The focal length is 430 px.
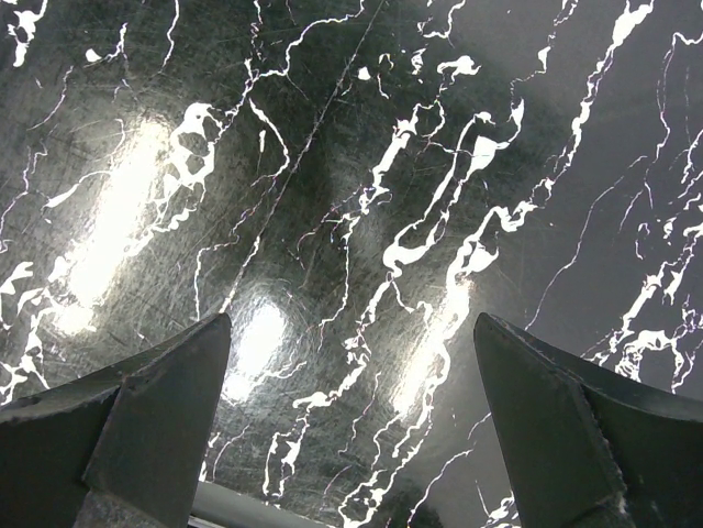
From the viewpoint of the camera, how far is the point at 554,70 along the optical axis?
24.2 centimetres

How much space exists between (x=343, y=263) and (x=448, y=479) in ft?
0.540

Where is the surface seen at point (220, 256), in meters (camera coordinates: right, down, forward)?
(-0.076, -0.007, 0.240)

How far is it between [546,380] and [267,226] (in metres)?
0.178

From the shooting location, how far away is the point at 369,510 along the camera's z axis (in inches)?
11.19

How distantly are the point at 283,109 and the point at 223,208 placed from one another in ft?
0.205

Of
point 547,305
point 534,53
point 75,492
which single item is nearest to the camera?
point 75,492

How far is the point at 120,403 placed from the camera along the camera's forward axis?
0.265 feet

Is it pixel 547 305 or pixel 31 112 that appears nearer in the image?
pixel 31 112

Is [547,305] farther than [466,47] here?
Yes

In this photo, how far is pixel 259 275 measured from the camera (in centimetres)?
24.5

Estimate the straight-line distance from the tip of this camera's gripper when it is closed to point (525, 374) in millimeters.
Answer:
61

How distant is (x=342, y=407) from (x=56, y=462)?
214 mm

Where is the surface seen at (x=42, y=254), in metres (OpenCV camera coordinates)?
(-0.168, -0.008, 0.228)

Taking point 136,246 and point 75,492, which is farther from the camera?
point 136,246

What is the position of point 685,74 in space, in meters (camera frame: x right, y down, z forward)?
(0.196, -0.115, 0.252)

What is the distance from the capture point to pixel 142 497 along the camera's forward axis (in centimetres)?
8.9

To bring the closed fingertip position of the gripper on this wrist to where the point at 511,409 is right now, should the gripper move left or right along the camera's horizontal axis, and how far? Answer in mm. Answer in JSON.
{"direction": "right", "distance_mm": 44}

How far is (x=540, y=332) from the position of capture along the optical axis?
0.274 m

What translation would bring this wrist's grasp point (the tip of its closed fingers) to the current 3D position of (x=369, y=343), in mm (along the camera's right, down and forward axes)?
(10, 26, 112)

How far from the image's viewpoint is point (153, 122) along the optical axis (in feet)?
0.728

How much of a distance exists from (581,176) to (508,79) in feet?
0.240

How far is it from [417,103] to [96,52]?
0.547 feet

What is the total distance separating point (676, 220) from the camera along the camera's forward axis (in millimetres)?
270

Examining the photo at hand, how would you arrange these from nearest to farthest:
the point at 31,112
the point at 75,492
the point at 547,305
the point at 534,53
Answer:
the point at 75,492 → the point at 31,112 → the point at 534,53 → the point at 547,305

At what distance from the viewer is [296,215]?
241mm

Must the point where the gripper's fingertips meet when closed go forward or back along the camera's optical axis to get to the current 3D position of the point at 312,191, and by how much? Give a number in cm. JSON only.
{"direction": "forward", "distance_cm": 9.0}
